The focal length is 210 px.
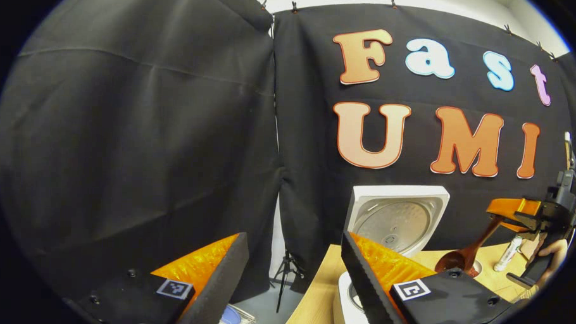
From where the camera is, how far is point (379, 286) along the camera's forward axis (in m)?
0.075

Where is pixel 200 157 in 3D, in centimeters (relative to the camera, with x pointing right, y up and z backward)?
(-23.9, 1.0, -51.6)

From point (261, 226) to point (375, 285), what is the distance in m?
0.898

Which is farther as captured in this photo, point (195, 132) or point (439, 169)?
point (439, 169)

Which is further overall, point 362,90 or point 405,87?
point 362,90

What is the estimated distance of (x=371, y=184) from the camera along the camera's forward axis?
0.817m

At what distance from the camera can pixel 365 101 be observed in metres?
0.761

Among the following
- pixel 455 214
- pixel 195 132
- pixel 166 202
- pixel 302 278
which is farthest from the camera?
pixel 302 278

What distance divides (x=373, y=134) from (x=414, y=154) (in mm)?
196

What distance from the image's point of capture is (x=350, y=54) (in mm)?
737

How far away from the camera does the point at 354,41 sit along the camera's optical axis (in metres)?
0.710

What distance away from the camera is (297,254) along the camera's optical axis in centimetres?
105.3

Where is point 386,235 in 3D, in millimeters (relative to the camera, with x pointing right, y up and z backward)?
(224, -197, -401)

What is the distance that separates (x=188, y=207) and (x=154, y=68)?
1.321 feet

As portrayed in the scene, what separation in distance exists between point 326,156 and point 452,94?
649 mm

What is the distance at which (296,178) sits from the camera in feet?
3.217

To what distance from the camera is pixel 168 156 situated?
410 millimetres

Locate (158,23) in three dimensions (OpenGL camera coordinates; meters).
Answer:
(-0.318, 0.369, -0.296)

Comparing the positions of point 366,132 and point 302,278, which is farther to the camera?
point 302,278

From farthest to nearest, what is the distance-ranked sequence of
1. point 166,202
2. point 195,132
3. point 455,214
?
point 455,214, point 195,132, point 166,202

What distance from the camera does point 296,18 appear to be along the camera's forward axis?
2.569 ft

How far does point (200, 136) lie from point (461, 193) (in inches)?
38.71

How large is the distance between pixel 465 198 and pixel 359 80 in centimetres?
73.6
